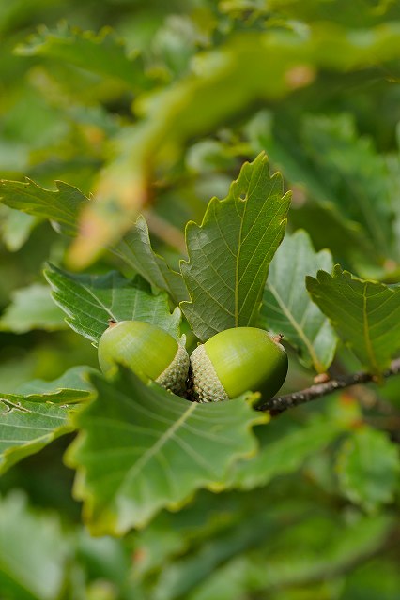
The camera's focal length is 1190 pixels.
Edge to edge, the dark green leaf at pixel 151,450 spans 0.042 meters.
